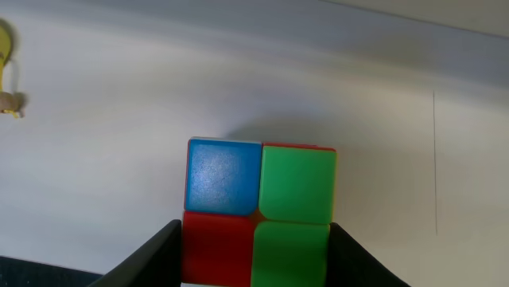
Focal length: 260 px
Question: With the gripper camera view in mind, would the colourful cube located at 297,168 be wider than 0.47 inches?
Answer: Yes.

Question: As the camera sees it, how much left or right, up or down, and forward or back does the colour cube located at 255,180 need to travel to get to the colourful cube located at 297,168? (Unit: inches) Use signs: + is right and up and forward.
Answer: [+0.6, +0.2, +0.0]

